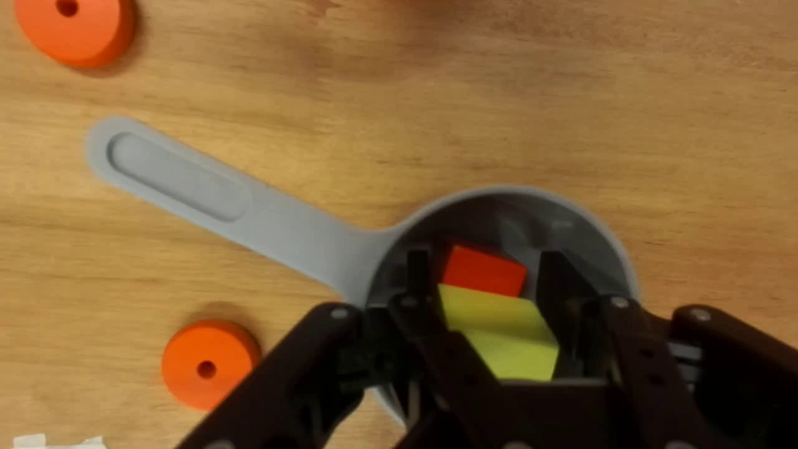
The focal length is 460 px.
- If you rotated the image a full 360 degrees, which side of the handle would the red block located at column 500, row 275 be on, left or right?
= right
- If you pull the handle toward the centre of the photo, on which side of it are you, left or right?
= right
